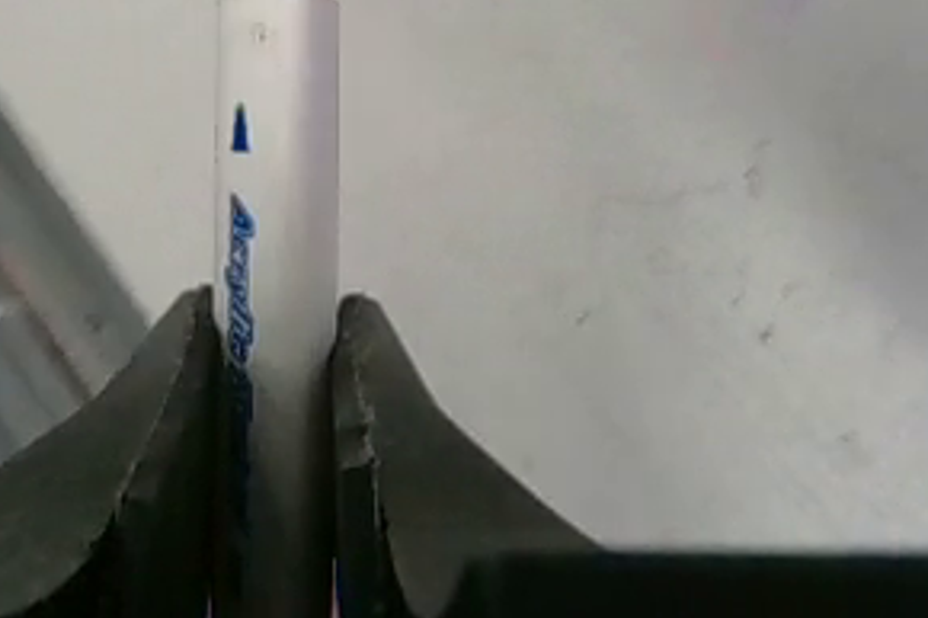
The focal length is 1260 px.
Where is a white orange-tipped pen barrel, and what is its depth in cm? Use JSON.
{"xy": [276, 52], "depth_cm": 13.0}
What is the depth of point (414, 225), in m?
0.320
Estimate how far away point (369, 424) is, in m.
0.102
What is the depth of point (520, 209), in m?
0.305
